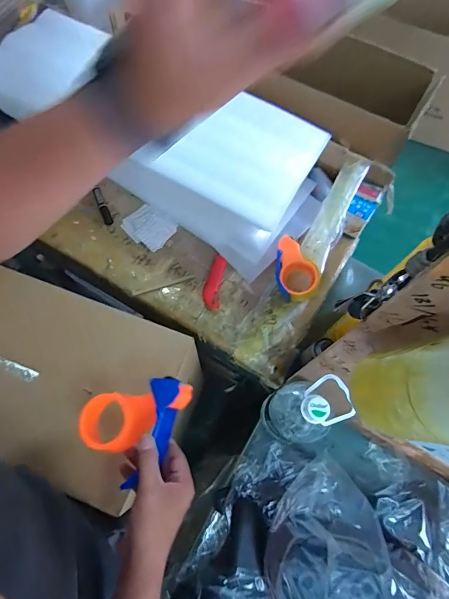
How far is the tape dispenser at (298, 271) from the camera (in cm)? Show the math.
Endpoints: (292, 238), (292, 299)
True size ≈ 13.6 cm
Size in the image = 299 − 238 = 61 px
Focal length ≈ 350 px
Distance = focal length × true size ÷ size in the image = 350 × 13.6 ÷ 61 = 78.0 cm
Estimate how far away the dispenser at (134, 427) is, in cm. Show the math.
Endpoints: (90, 449), (178, 379)
True size ≈ 15.6 cm
Size in the image = √((178 − 90)² + (449 − 379)²) = 112 px
Distance = focal length × true size ÷ size in the image = 350 × 15.6 ÷ 112 = 48.8 cm
